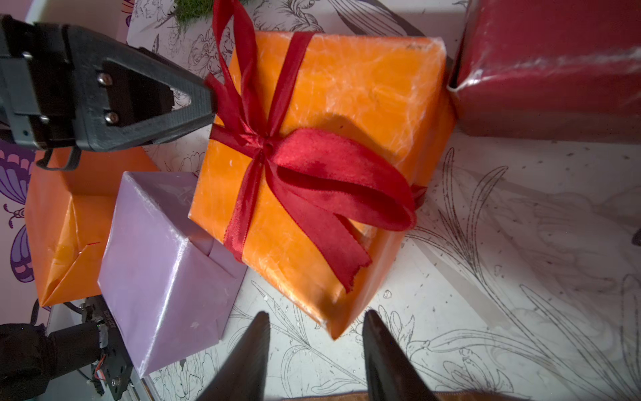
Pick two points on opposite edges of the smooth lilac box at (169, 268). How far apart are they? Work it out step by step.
Actual size: about 18.4 cm
Opposite edges: (127, 172), (204, 349)
Size in pixels = sqrt((204 - 127)^2 + (349 - 172)^2) = 193 px
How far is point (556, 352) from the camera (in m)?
0.121
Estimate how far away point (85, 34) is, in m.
0.126
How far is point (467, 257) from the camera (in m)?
0.144
